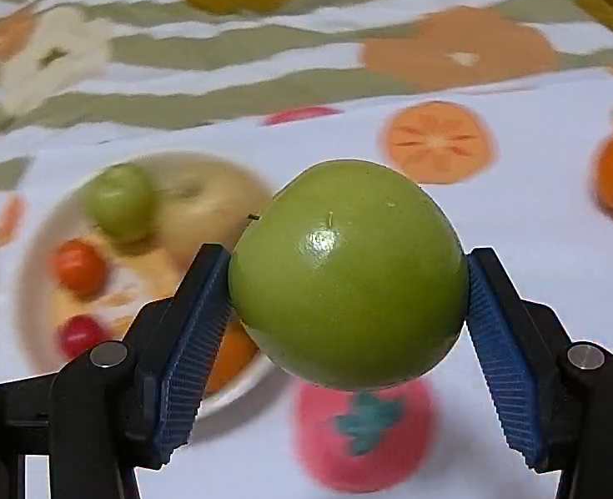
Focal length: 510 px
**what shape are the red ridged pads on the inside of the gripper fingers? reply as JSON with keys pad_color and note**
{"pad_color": "blue", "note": "the ridged pads are blue, not red; they look like flat, long strips"}

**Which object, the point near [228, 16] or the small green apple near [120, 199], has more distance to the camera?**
The point near [228, 16] is further away.

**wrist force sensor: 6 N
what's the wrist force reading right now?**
The wrist force sensor reads 6 N.

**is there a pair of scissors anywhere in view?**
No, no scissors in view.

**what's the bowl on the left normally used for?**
It's normally used to hold or serve food.

